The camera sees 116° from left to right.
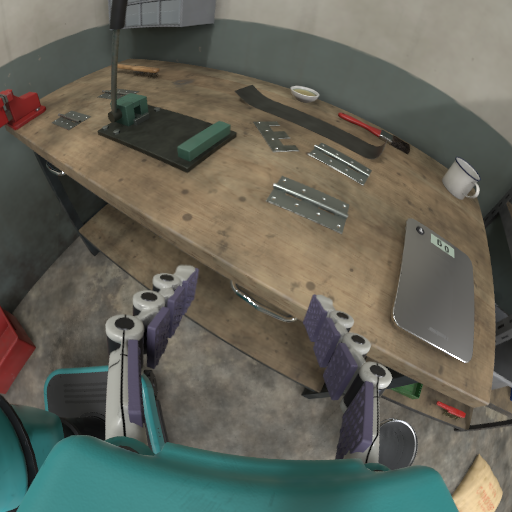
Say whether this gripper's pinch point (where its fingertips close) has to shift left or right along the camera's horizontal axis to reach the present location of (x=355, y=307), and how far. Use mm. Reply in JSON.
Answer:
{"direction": "right", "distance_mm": 128}

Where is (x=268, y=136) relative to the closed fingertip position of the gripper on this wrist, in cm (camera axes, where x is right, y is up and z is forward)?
(2.8, 27.7, 33.4)

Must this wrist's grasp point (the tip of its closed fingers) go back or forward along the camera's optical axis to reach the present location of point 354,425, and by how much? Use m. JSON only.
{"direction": "back", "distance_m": 0.079}

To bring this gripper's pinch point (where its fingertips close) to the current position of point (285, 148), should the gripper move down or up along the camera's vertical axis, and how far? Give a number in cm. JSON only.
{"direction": "up", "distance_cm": 24.2}

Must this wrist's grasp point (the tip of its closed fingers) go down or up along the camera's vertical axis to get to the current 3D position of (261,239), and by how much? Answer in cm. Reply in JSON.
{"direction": "up", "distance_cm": 5.3}

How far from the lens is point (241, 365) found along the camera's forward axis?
1070mm

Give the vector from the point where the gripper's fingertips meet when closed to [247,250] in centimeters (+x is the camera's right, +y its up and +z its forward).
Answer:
(-0.9, 3.8, 17.7)

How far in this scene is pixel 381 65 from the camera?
491 mm

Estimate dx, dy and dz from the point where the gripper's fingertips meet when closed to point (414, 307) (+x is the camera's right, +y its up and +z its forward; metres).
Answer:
(0.214, -0.038, 0.141)

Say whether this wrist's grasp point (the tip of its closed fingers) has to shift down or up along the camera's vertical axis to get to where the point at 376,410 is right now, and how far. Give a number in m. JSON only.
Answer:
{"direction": "down", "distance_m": 0.022}

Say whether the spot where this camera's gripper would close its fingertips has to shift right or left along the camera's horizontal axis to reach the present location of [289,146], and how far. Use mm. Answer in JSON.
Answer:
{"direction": "right", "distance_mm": 69}

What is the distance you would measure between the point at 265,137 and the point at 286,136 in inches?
1.91

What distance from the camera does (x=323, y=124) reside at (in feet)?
1.826

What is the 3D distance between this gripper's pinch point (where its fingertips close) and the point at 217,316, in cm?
82.5

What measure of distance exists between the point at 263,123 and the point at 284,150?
4.44 inches

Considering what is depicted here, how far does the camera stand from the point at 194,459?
0.036 metres

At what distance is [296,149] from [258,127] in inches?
4.12

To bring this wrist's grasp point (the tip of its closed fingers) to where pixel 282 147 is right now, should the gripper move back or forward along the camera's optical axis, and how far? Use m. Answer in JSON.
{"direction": "forward", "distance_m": 0.317}

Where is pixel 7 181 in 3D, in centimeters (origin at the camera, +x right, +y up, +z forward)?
(-110.8, 33.2, 69.9)

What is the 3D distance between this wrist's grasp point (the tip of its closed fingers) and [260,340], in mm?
810
